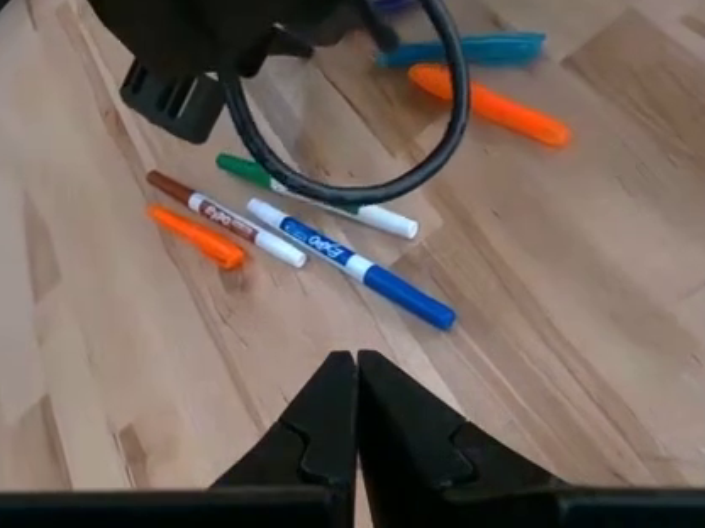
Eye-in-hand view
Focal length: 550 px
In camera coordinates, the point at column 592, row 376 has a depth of 0.222 m.
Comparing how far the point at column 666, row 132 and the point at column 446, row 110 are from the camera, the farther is the point at column 446, row 110.
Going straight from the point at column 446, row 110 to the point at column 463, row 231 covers 0.067 m.
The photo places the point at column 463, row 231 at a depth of 0.262 m.
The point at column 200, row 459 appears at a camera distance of 0.279 m.
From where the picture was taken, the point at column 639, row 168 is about 0.241 m away.
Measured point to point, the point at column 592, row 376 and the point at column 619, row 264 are 0.047 m apart.
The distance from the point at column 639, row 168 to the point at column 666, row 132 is 0.018 m.
